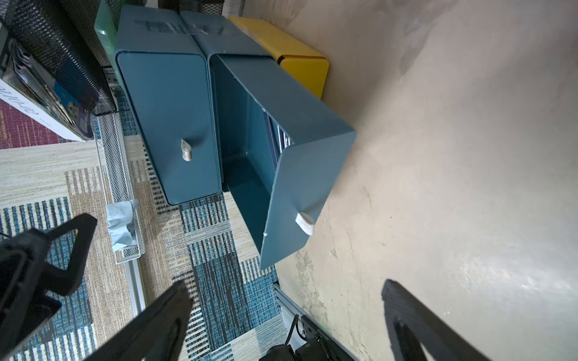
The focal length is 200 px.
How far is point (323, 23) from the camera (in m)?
0.262
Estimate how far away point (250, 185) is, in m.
0.315
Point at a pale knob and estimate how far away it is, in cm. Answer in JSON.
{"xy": [304, 223], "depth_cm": 19.1}
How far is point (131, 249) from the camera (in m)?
0.507
